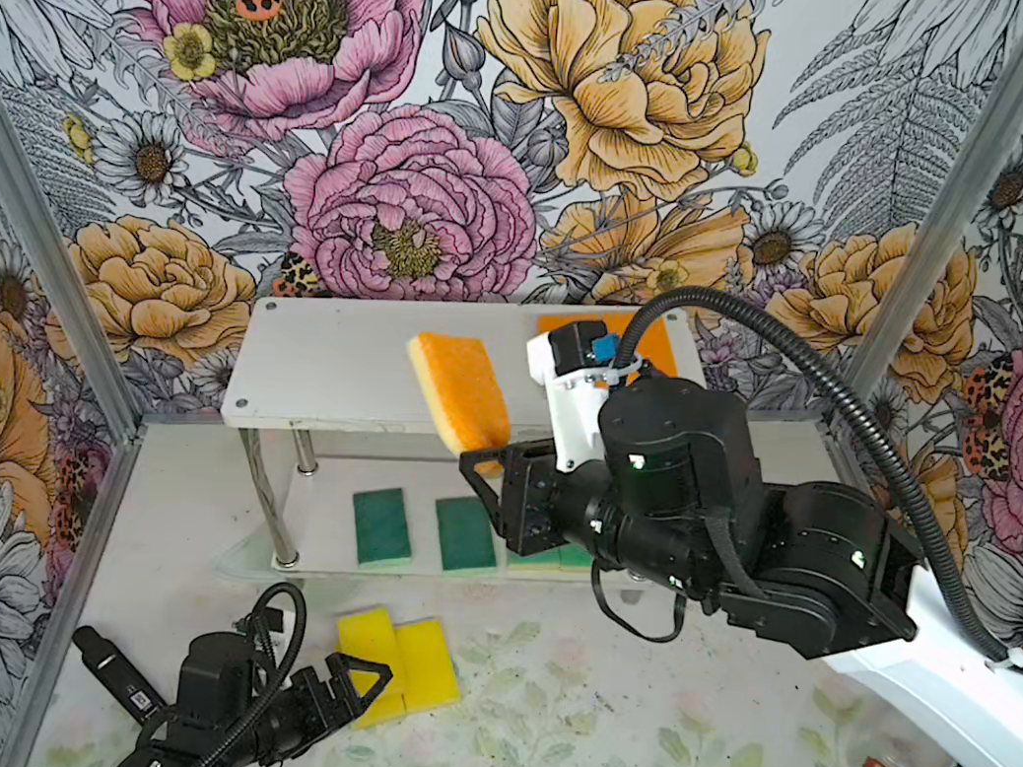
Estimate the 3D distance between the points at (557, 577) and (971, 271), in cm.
67.7
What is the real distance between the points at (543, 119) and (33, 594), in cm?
91.0
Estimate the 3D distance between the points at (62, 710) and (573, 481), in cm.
76.7
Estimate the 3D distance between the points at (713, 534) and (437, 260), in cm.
76.8
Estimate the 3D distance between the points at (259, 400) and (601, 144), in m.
0.546
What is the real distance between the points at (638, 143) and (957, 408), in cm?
55.9
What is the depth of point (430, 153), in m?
0.956
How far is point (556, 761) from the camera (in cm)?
87.8
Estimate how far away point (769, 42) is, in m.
0.862
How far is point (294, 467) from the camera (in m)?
1.083
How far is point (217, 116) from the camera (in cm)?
91.7
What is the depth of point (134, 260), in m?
1.067
